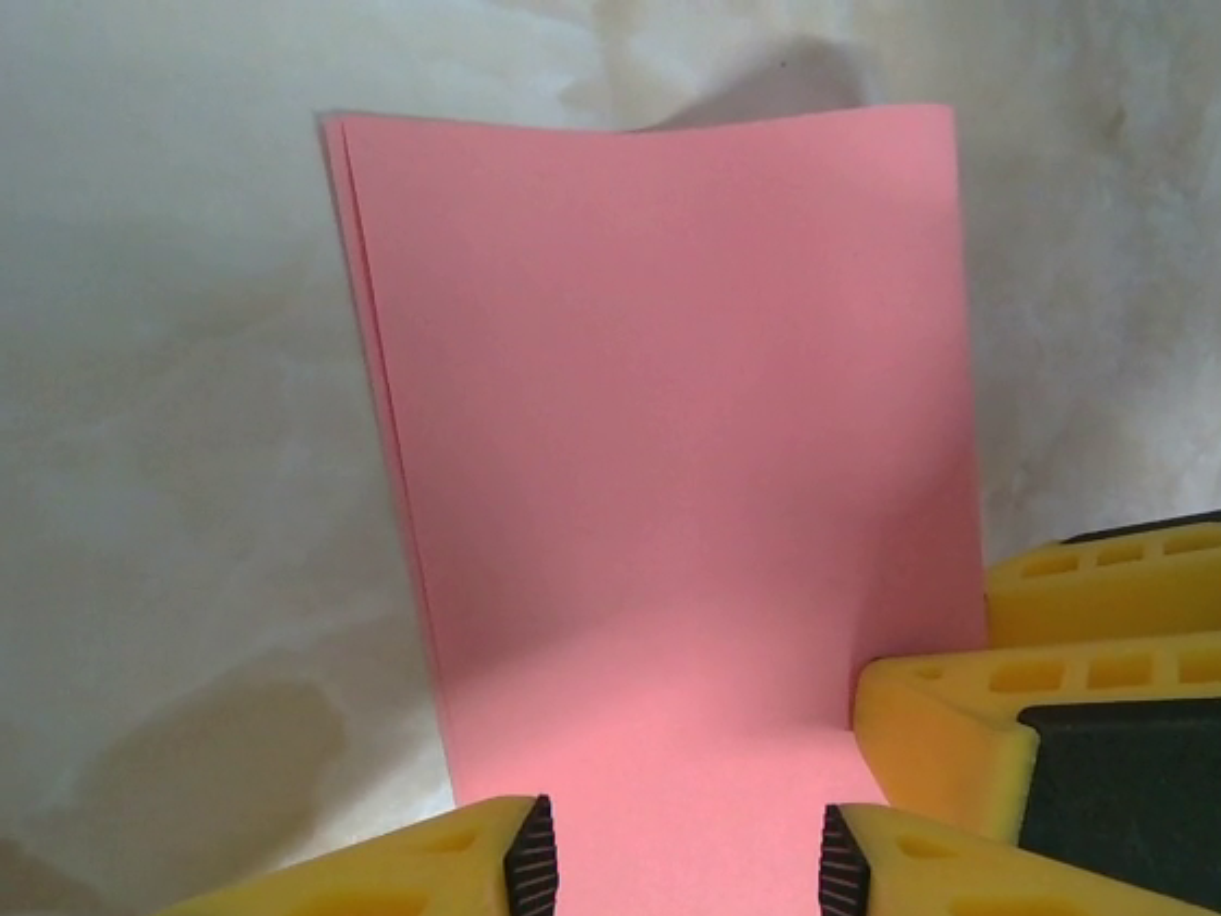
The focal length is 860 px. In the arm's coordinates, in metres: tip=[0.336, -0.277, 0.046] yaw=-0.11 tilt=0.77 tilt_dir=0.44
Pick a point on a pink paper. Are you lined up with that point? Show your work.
Pink paper: pixel (677, 436)
Going straight down, the gripper lands at: (546, 764)
Error right in the image ≈ 0.021 m
Error up in the image ≈ 0.045 m
Image right, in the arm's axes = (cos(yaw), sin(yaw)) = (cos(-0.11), sin(-0.11)) = (0.994, -0.110)
Image up, in the arm's axes = (-sin(yaw), cos(yaw)) = (0.110, 0.994)
Move = error right * image right + error up * image up = 0.021 * (0.994, -0.110) + 0.045 * (0.110, 0.994) = (0.026, 0.042) m
Goal = tip + move = (0.336, -0.277) + (0.026, 0.042) = (0.362, -0.235) m
Length of the move = sqrt(0.026^2 + 0.042^2) = 0.049 m
Lined up (within 0.02 m)? 0.049 >= 0.02, so no
